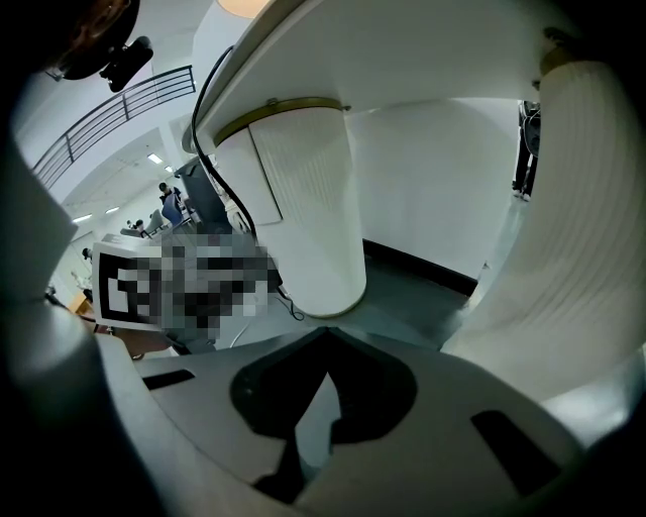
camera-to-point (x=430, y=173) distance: 434 mm.
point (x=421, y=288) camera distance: 656 mm.
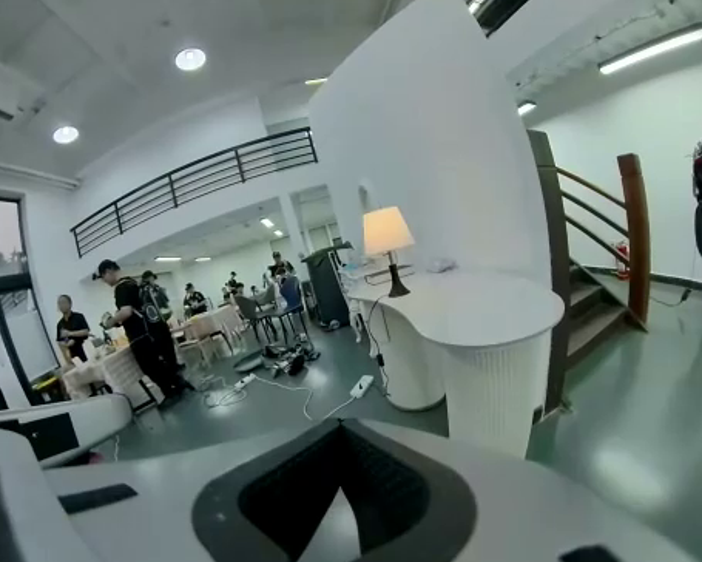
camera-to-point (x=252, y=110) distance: 4320 mm.
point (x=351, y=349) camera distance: 2327 mm.
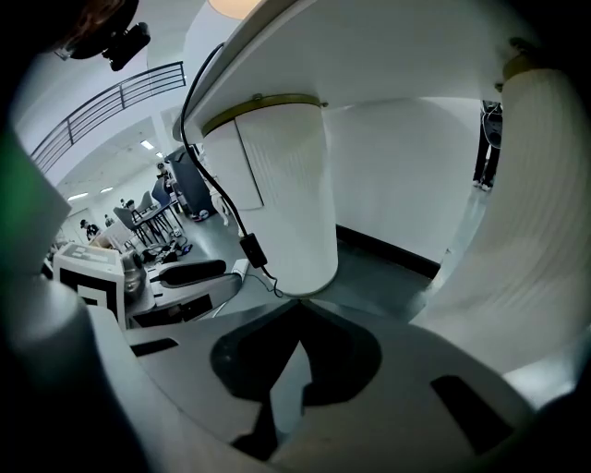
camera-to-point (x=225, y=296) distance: 147 mm.
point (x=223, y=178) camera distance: 339 mm.
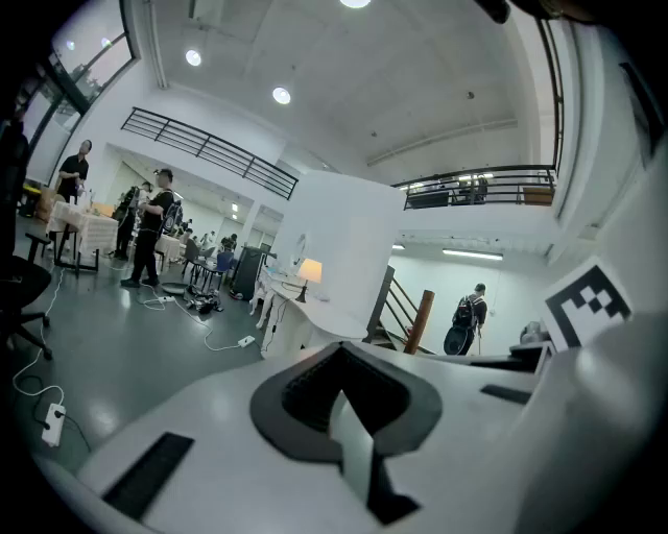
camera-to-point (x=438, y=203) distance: 2689 mm.
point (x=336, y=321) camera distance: 1037 mm.
